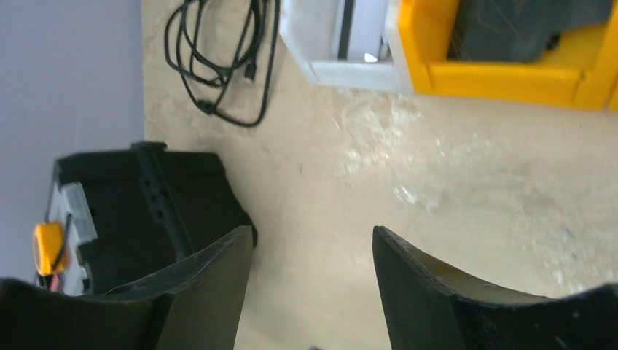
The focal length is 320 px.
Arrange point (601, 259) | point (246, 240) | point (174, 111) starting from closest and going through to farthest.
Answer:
point (246, 240) < point (601, 259) < point (174, 111)

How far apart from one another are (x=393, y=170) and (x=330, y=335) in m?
0.220

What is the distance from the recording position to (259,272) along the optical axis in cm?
46.3

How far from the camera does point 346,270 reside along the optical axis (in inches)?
14.17

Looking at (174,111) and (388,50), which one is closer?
(388,50)

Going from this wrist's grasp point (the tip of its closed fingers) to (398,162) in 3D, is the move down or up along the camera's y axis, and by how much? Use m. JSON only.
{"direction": "up", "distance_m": 0.042}

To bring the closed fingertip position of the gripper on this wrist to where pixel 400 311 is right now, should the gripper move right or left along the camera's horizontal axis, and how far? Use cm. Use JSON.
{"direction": "right", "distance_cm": 2.9}

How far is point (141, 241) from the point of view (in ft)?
1.137

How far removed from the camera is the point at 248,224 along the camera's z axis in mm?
455

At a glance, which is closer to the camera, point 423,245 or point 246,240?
point 246,240

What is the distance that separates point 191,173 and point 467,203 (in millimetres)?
354

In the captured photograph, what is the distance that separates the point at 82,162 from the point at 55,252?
0.105 metres

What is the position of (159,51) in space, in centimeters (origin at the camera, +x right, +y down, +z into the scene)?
(-30.7, -25.2, 61.8)

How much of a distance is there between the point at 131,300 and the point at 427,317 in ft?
0.207

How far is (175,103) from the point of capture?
587 mm

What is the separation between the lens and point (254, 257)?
1.534ft

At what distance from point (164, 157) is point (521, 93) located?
40.4cm

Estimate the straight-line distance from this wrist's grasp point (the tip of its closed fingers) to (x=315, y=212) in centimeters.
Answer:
23.5

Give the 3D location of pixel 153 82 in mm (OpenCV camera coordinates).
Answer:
(-332, -199, 645)

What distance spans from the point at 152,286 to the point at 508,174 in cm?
26.0

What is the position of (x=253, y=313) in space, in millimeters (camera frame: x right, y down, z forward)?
(-94, 206, 483)

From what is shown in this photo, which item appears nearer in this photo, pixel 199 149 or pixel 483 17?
pixel 483 17

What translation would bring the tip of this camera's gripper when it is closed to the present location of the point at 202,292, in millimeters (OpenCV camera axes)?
(-27, 3, -68)

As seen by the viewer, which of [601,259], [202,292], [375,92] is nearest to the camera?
[202,292]

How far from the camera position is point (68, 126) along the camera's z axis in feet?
1.980

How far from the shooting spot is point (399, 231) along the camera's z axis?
0.314 meters

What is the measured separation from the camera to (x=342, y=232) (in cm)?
35.9
